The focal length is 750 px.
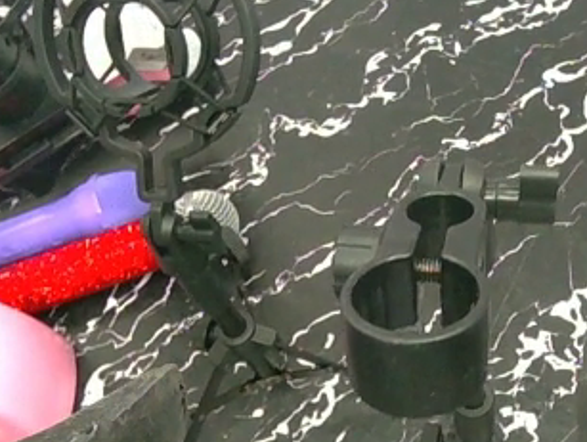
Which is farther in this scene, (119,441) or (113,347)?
(113,347)

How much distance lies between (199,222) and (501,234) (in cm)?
26.9

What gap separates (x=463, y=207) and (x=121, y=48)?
0.225 m

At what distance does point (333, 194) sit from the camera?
1.915 ft

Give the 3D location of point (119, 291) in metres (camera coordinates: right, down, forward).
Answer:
(-0.129, 0.054, 0.581)

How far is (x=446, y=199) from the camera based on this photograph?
0.173 m

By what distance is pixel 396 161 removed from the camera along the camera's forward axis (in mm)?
587

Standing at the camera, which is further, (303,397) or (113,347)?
(113,347)

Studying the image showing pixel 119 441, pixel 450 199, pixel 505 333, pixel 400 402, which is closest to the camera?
pixel 119 441

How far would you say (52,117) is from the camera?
0.521 meters

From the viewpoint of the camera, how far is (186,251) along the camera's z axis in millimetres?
355

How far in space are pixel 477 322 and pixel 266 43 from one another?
589mm

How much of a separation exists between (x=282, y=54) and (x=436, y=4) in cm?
14.4

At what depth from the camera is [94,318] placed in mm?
573

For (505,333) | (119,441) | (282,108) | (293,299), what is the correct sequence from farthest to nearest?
(282,108) → (293,299) → (505,333) → (119,441)

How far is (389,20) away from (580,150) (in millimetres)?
216

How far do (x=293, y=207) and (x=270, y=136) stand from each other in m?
0.076

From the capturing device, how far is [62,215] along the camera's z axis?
1.909ft

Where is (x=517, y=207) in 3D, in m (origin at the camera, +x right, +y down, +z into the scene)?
(0.055, -0.003, 0.180)

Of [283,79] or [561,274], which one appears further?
[283,79]

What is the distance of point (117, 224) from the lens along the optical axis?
1.878 feet

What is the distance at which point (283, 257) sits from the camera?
1.848ft

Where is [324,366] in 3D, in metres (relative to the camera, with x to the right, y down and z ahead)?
(0.021, 0.099, 0.507)
